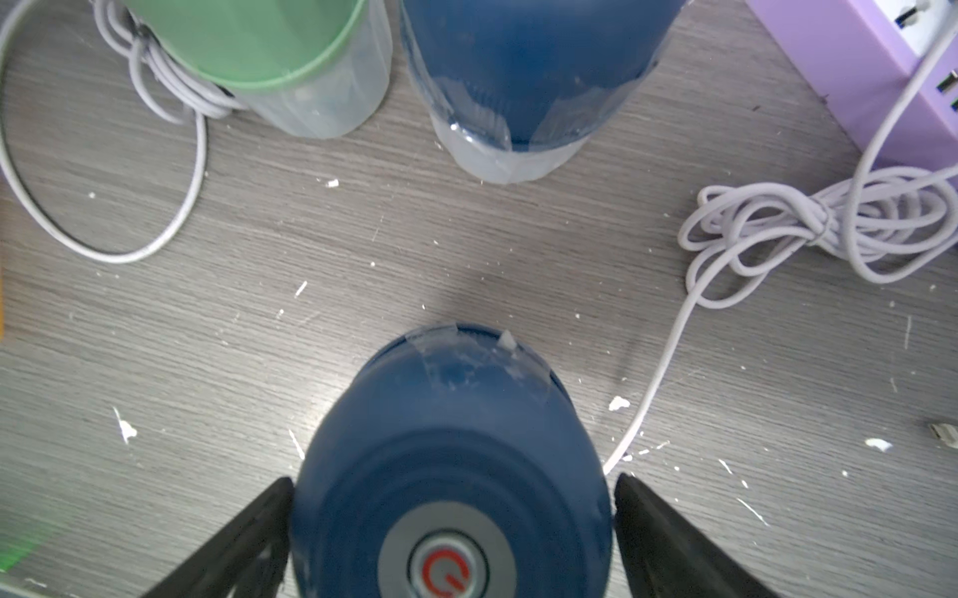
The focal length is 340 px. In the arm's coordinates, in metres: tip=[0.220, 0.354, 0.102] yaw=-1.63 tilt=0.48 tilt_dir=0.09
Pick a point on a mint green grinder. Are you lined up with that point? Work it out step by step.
Mint green grinder: pixel (301, 57)
Where the gripper would land: (463, 492)
Error right in the image ≈ -0.058 m
Error up in the image ≈ 0.130 m
Image right, in the arm's axes = (cos(yaw), sin(yaw)) = (cos(-1.63), sin(-1.63)) = (-0.059, -0.998)
Image up, in the arm's axes = (-sin(yaw), cos(yaw)) = (0.998, -0.059)
Move = error right * image right + error up * image up = -0.058 * (-0.059, -0.998) + 0.130 * (0.998, -0.059) = (0.133, 0.050) m
Goal = tip + move = (0.220, 0.354) + (0.133, 0.050) = (0.353, 0.404) m
Length of the move = sqrt(0.133^2 + 0.050^2) = 0.142 m
Lined up (within 0.02 m)? 0.142 >= 0.02, so no
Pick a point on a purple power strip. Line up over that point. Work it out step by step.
Purple power strip: pixel (843, 42)
Where the gripper would land: (463, 492)
Error right in the image ≈ 0.173 m
Error up in the image ≈ 0.164 m
Image right, in the arm's axes = (cos(yaw), sin(yaw)) = (cos(-1.63), sin(-1.63)) = (-0.059, -0.998)
Image up, in the arm's axes = (-sin(yaw), cos(yaw)) = (0.998, -0.059)
Move = error right * image right + error up * image up = 0.173 * (-0.059, -0.998) + 0.164 * (0.998, -0.059) = (0.153, -0.182) m
Goal = tip + move = (0.220, 0.354) + (0.153, -0.182) = (0.373, 0.172) m
Length of the move = sqrt(0.153^2 + (-0.182)^2) = 0.238 m
Lined up already (within 0.02 m)? 0.238 >= 0.02, so no
